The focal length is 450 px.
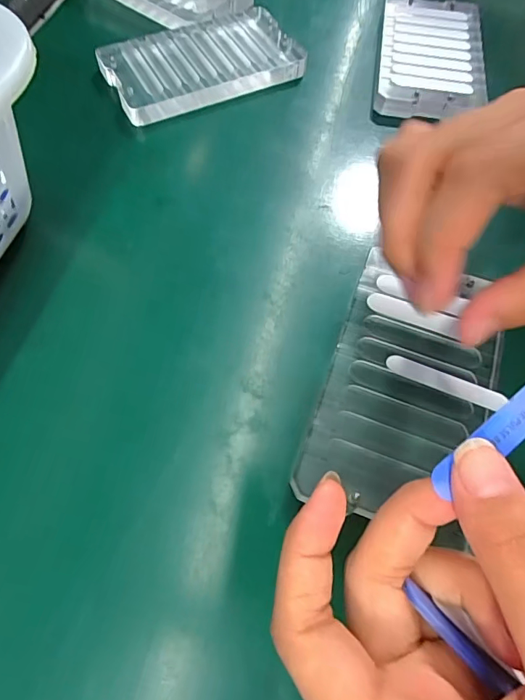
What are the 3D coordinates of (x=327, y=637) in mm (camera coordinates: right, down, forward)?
(16, 72, 116)

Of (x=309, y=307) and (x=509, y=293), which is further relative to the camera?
(x=309, y=307)

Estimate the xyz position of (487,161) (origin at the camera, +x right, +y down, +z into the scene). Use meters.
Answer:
(0.061, -0.051, 0.120)

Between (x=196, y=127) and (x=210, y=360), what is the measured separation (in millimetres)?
156

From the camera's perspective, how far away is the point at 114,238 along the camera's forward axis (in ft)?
0.773

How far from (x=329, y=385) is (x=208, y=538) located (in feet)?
0.248

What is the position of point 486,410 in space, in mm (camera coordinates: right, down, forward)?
(91, 24, 182)

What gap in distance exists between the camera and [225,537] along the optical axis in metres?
0.173

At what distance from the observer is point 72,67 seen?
293mm

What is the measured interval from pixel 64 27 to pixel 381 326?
318 millimetres

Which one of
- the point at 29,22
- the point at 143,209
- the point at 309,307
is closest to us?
the point at 309,307

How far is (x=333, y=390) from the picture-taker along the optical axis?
0.187 meters

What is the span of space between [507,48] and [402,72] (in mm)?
178

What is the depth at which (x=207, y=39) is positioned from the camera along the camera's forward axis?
291 mm

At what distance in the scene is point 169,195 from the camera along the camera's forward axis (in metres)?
0.245

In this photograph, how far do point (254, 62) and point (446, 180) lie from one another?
0.702 ft

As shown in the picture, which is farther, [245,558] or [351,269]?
[351,269]

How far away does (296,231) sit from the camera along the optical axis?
238 mm

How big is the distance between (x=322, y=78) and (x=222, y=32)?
0.246 ft

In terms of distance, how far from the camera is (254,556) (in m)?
0.171

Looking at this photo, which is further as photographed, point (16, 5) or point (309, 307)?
point (16, 5)

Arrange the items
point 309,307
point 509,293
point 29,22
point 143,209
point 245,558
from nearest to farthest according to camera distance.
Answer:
1. point 509,293
2. point 245,558
3. point 309,307
4. point 143,209
5. point 29,22

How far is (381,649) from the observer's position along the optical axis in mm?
122
